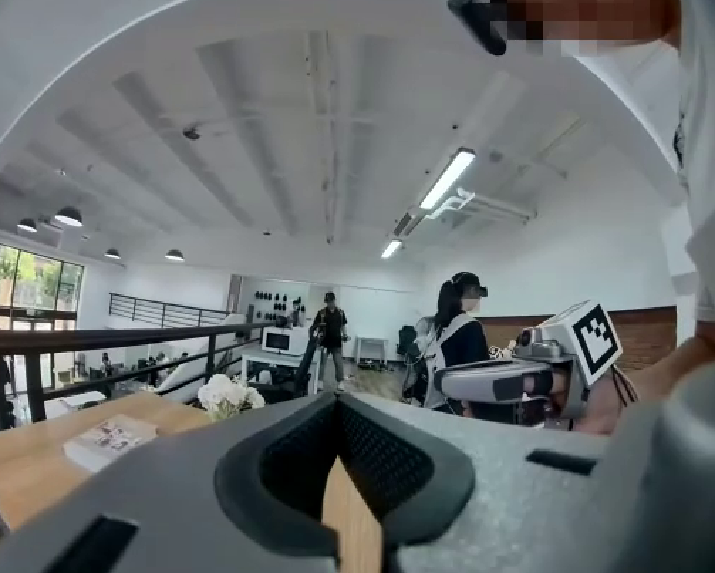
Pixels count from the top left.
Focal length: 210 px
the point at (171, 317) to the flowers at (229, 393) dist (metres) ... 7.58
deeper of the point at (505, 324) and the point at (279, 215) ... point at (279, 215)
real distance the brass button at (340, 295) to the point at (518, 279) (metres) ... Brass button not found
